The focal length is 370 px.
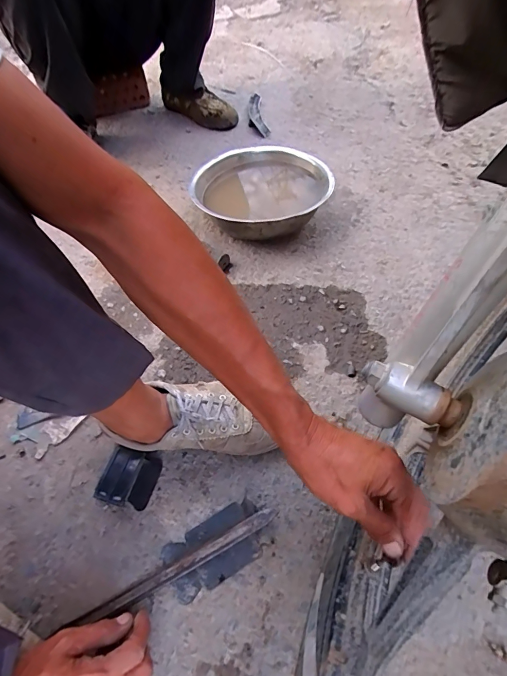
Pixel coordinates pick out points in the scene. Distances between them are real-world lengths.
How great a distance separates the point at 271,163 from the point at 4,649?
88.7 cm

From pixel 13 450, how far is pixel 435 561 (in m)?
0.569

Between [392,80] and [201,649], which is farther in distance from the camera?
[392,80]

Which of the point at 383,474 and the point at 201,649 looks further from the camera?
the point at 201,649

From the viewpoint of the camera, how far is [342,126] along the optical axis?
3.290 ft

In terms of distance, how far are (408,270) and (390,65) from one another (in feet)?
3.065

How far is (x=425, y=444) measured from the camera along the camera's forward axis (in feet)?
1.328

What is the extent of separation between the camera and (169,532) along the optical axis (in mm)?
479

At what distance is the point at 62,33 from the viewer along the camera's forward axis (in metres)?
0.679

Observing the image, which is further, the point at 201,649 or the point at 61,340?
the point at 201,649

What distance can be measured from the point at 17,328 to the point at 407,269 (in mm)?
645

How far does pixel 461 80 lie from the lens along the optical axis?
1.780 feet

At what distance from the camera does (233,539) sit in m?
0.445

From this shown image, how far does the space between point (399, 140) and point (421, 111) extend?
0.207 meters

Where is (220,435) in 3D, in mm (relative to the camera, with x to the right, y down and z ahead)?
(-44, 129, 491)

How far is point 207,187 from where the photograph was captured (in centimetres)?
80.7

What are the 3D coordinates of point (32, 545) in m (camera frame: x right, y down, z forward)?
(-0.286, 0.268, 0.483)

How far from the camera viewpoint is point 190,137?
101.8 cm

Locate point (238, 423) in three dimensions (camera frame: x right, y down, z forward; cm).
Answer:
(-2.1, 11.6, 50.6)

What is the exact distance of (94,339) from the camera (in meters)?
0.269

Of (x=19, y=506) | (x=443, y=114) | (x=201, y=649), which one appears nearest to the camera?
(x=201, y=649)

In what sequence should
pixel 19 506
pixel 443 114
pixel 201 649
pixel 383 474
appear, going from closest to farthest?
pixel 383 474 → pixel 201 649 → pixel 19 506 → pixel 443 114

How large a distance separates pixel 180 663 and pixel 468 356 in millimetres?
465
